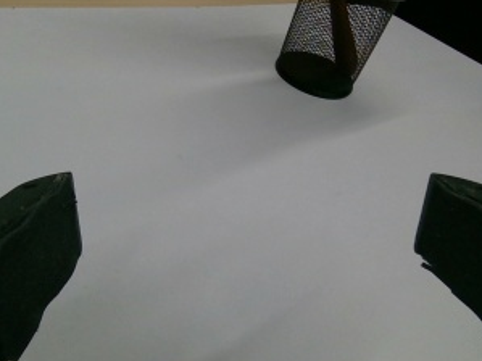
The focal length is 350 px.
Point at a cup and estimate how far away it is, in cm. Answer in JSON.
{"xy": [331, 42], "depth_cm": 30.4}
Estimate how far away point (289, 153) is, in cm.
26.3
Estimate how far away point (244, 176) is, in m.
0.23
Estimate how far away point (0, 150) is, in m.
0.20
